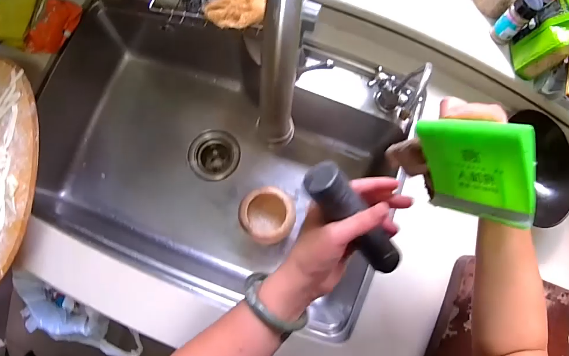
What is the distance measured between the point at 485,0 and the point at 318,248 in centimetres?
51.7

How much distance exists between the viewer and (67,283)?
0.497 m

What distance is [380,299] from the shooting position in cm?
50.0

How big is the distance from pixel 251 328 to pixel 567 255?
23.86 inches

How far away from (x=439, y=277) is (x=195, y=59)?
68.6 centimetres

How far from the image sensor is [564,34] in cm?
38.0

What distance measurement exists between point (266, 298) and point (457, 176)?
0.197 metres

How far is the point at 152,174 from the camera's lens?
0.752 metres

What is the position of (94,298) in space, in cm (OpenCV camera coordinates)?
(-30.5, 18.5, 49.1)

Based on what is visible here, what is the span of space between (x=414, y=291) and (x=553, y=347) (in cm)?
30.9

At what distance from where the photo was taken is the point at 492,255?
0.314 meters

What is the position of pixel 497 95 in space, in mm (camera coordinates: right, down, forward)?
(379, -156, 553)

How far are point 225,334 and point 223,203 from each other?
1.499 ft

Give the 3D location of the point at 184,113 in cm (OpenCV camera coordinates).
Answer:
(-22.2, -14.6, 77.4)

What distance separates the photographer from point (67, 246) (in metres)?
0.502

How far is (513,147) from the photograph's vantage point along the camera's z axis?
0.202 m

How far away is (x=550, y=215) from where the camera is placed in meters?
0.464

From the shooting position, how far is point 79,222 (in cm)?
67.9
